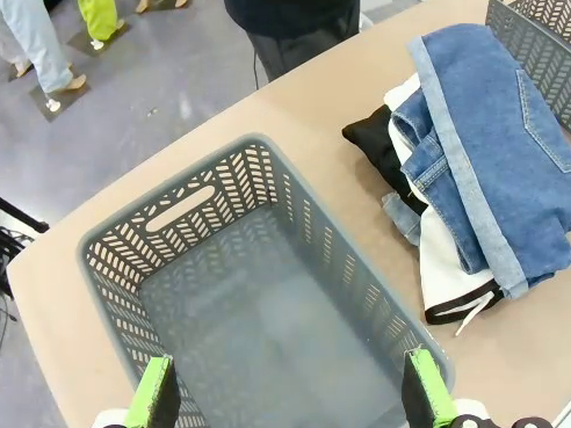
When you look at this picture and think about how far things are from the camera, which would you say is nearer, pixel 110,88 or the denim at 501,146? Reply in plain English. Of the denim at 501,146 and pixel 110,88, the one nearer the lens is the denim at 501,146.
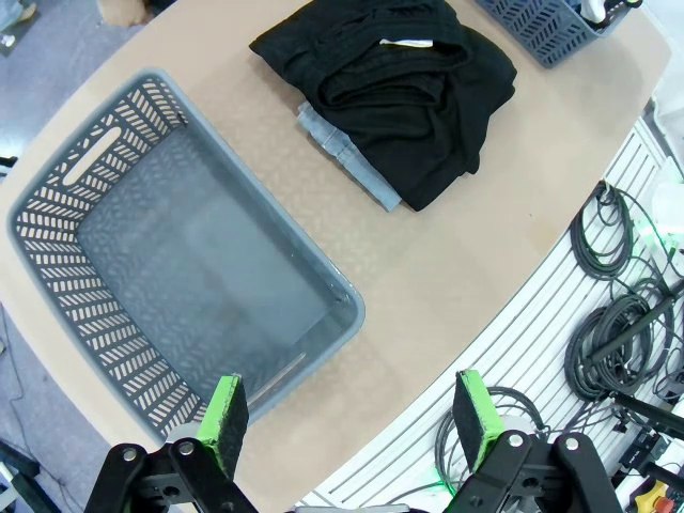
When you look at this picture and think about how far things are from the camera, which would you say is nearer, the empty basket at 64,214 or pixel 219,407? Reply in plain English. Of pixel 219,407 and the empty basket at 64,214, the one nearer the lens is pixel 219,407.
